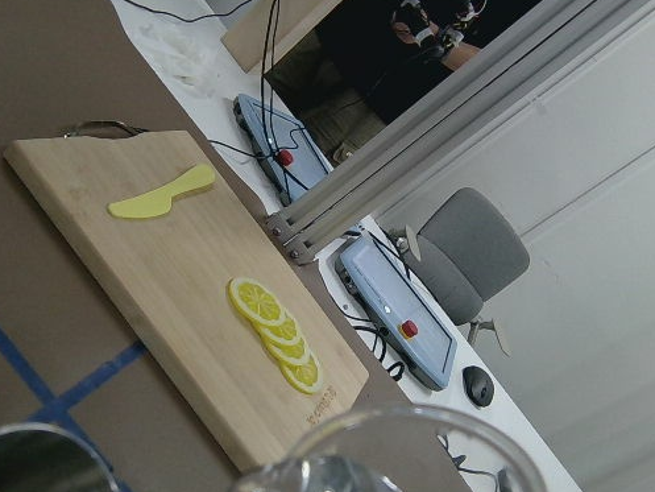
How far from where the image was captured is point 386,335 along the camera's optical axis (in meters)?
1.04

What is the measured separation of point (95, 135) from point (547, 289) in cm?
232.8

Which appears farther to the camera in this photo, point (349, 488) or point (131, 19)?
point (131, 19)

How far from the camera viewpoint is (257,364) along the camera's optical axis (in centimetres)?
50.3

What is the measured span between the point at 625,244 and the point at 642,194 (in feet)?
0.69

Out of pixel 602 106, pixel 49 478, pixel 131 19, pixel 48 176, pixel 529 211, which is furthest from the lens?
pixel 529 211

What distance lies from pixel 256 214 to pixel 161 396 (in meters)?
0.30

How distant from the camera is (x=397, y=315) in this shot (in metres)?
1.08

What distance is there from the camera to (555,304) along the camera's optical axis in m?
2.56

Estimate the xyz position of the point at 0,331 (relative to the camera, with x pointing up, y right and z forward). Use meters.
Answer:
(-0.050, -0.189, 0.358)

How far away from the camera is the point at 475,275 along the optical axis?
2264mm

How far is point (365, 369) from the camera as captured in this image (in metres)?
0.65

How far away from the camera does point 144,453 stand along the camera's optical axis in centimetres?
38.6

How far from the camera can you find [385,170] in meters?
0.65

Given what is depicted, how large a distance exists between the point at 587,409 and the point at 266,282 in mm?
2457

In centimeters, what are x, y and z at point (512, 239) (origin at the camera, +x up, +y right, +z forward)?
(2.4, 67.1, 219.6)

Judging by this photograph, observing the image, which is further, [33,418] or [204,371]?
[204,371]

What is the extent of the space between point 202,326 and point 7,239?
0.15m

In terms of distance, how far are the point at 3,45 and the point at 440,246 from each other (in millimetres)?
1833

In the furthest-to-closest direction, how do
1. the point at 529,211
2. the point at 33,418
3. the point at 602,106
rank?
the point at 529,211, the point at 602,106, the point at 33,418

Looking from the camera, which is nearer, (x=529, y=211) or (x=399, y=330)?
(x=399, y=330)

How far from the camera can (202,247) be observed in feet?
1.78

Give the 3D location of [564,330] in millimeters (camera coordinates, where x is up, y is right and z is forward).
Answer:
(-362, 1017, 2581)
